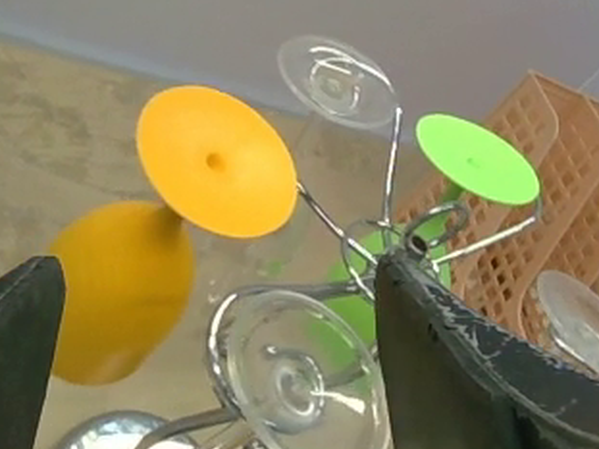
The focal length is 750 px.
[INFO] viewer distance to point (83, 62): 82.1 centimetres.
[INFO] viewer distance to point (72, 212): 68.7 centimetres.
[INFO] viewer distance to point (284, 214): 31.0 centimetres.
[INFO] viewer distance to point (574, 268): 85.5 centimetres.
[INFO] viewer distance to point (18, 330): 11.9 centimetres.
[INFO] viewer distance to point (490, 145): 43.3 centimetres.
